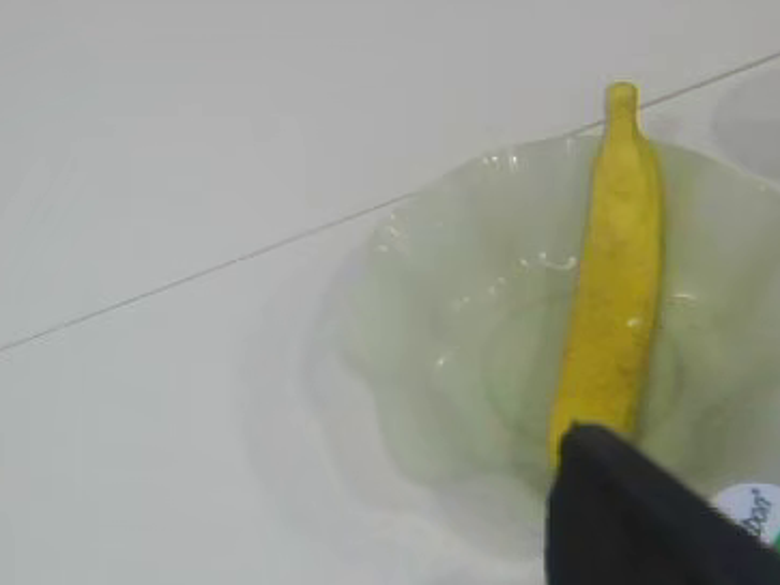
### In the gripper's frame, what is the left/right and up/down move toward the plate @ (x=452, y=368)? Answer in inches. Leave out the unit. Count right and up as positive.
[4.1, -7.5]

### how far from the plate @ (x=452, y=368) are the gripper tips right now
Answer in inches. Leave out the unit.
17.2

